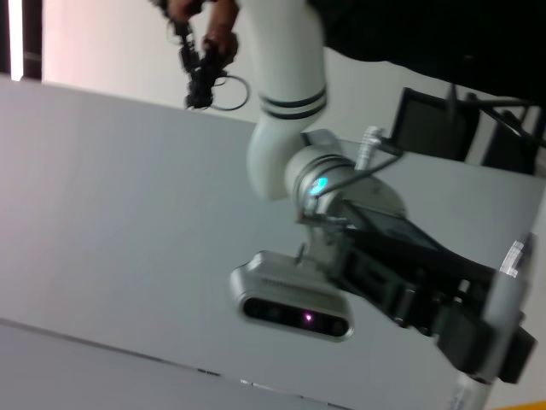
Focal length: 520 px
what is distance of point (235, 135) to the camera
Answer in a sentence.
The z-distance from the camera to point (235, 135) is 0.763 m.
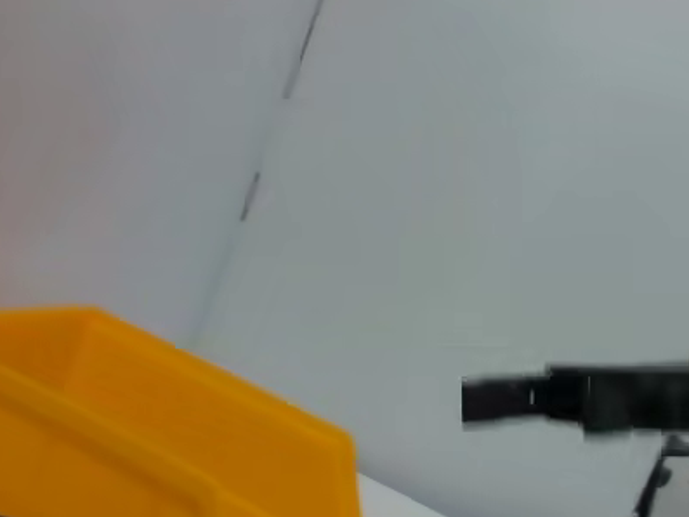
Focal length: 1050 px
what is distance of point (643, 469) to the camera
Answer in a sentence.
The z-distance from the camera to point (643, 469) is 0.842 m.
